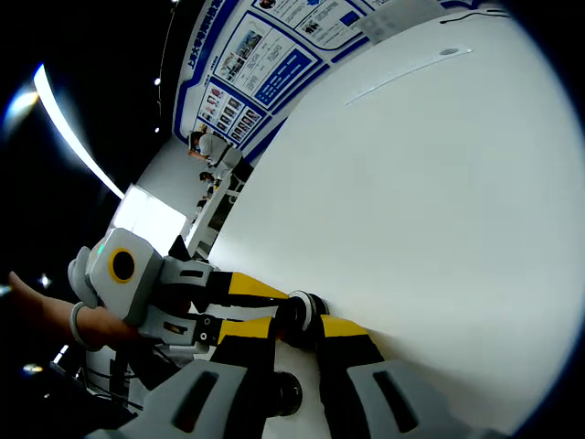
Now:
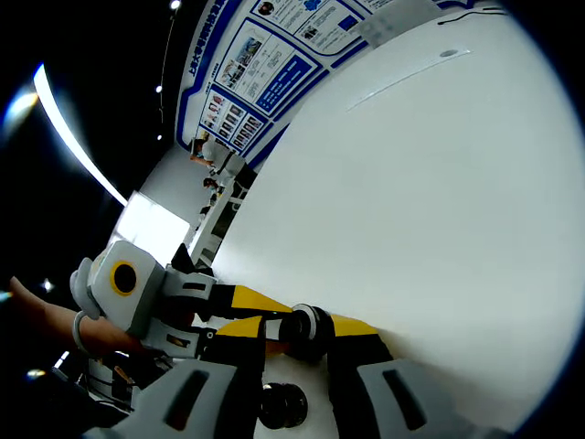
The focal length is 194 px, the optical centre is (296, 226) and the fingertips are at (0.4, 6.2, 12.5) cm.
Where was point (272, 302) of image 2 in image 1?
[269, 288]
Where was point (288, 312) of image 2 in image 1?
[284, 298]
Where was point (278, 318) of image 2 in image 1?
[274, 305]
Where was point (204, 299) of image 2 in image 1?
[201, 286]
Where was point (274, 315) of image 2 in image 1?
[271, 301]
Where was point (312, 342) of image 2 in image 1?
[306, 331]
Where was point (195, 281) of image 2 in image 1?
[192, 268]
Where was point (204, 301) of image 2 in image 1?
[201, 288]
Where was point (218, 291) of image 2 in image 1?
[216, 278]
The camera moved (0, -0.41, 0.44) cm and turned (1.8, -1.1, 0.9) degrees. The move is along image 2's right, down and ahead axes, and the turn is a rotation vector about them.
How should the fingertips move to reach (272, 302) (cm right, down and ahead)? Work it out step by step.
Match in image 1: (269, 288)
Lens distortion: small
Without the rotation = (269, 288) rotated by (-1.8, 1.1, -0.9) degrees = (274, 295)
Parallax in y = 295 - 302 = -7 px, too small to triangulate
Estimated depth ~ 13.5 cm
Right of the camera ~ -1.7 cm
Down from the camera ~ 5.6 cm
Offset = (right, down, depth) - fingertips = (-1.7, 5.6, 13.5) - (0.4, 6.2, 12.5) = (-2.1, -0.6, 1.0) cm
Would closing now pinch that exact spot? maybe
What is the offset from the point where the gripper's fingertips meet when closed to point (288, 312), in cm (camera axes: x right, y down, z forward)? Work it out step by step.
Match in image 1: (284, 298)
Lens distortion: small
Without the rotation = (284, 298) rotated by (-1.8, 1.1, -0.9) degrees = (289, 305)
Parallax in y = 305 - 312 = -7 px, too small to triangulate
Estimated depth ~ 13.2 cm
Right of the camera ~ -0.6 cm
Down from the camera ~ 6.3 cm
Offset = (right, down, depth) - fingertips = (-0.6, 6.3, 13.2) - (0.4, 6.2, 12.5) = (-1.0, 0.1, 0.7) cm
Would closing now pinch that exact spot? maybe
